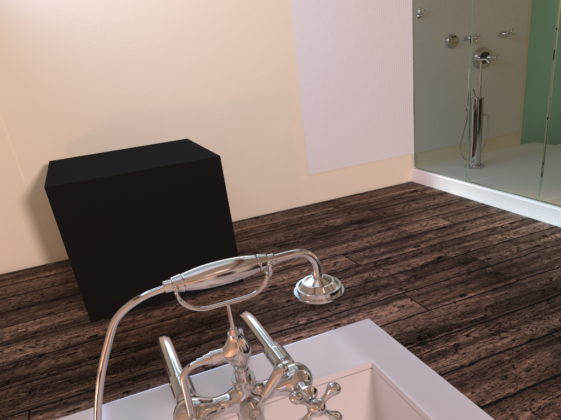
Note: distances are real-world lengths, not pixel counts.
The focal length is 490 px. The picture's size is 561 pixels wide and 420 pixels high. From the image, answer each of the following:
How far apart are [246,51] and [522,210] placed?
2285 mm

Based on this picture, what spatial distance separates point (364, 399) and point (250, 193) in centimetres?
302

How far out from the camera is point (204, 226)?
2670 mm

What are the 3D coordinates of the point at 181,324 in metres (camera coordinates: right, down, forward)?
(-0.51, 0.49, 2.51)

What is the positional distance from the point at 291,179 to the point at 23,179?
1.97 m

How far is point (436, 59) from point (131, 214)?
108 inches

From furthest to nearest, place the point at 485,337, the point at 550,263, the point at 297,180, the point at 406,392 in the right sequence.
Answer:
the point at 297,180, the point at 550,263, the point at 485,337, the point at 406,392

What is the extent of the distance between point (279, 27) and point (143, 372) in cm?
266

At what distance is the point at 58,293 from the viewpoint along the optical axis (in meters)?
3.01

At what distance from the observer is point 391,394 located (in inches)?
37.0

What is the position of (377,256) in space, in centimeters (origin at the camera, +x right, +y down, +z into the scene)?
(60, 17, 303)

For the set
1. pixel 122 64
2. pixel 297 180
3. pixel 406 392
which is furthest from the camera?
pixel 297 180

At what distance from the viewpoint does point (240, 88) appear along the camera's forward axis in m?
3.63

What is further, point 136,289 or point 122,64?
point 122,64

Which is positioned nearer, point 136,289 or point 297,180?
point 136,289

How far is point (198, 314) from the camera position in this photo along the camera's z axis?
2.58 m

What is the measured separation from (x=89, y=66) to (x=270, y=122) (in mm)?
1353

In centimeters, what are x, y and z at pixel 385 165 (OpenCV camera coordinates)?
(94, -57, 434)

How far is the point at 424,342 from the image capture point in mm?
2142

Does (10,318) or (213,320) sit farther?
(10,318)

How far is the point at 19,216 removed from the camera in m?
3.32

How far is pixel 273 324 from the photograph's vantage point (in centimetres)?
241

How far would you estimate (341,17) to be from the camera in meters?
3.77
